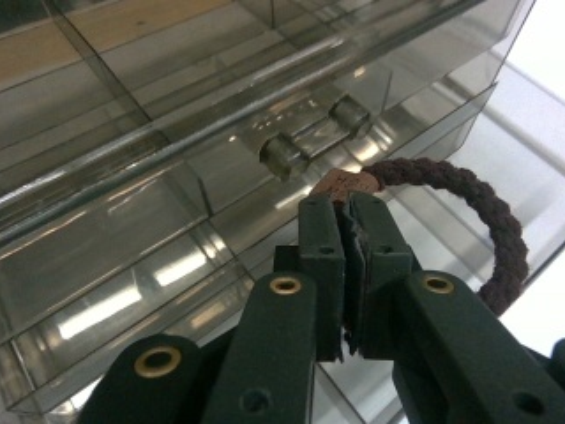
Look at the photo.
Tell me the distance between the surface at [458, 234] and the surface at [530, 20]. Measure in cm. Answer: roughly 22.2cm
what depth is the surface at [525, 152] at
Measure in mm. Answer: roughly 218mm
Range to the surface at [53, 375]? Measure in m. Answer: roughly 0.160m
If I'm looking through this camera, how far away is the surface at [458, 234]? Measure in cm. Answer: roughly 18.9cm
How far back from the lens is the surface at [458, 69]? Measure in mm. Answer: roughly 151mm
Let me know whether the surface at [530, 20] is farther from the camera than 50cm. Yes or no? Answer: no
